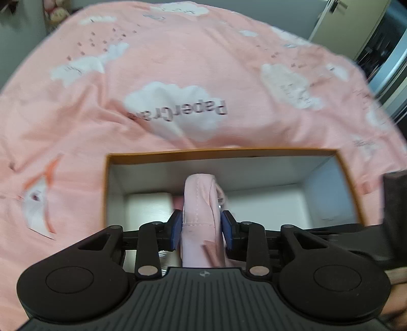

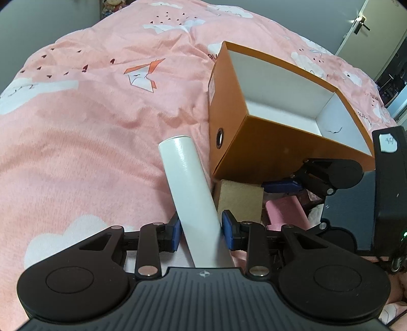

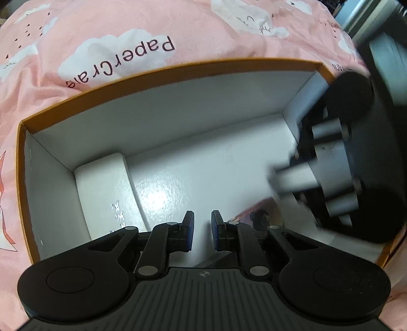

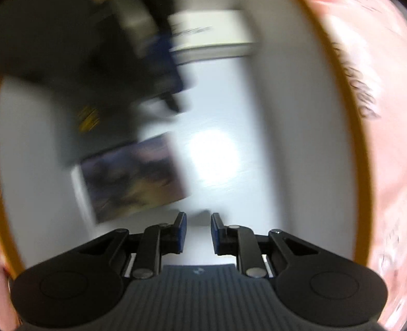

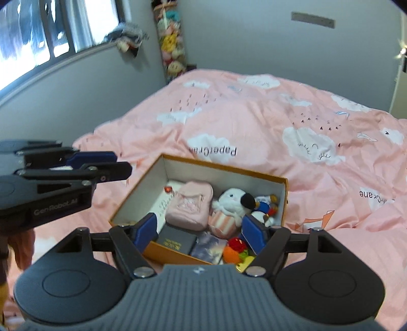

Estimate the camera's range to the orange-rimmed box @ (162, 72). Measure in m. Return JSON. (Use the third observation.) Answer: {"value_m": 0.102}
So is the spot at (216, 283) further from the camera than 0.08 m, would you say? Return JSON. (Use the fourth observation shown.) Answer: {"value": false}
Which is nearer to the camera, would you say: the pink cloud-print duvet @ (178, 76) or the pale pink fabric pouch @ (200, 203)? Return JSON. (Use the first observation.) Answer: {"value": "pale pink fabric pouch"}
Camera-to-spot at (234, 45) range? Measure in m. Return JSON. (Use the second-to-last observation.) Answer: {"value_m": 0.156}
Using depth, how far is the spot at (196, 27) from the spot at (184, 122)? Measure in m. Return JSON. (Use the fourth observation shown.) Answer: {"value_m": 0.096}
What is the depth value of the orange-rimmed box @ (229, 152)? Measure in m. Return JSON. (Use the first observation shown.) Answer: {"value_m": 0.170}
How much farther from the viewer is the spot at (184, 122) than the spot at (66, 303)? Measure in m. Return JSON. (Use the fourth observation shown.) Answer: {"value_m": 0.126}
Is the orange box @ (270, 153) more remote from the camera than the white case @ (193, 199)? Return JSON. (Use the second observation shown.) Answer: {"value": true}
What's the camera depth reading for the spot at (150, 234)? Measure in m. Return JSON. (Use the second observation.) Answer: {"value_m": 0.086}
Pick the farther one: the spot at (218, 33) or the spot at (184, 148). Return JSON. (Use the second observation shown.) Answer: {"value": "spot at (218, 33)"}
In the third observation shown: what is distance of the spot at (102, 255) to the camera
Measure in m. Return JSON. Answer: {"value_m": 0.061}
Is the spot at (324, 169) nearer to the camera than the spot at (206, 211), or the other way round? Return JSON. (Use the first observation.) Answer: {"value": "spot at (206, 211)"}
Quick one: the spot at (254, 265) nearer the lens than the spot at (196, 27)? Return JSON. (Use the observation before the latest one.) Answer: {"value": true}
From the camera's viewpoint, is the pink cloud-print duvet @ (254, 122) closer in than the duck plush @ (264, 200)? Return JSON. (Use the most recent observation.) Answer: {"value": false}
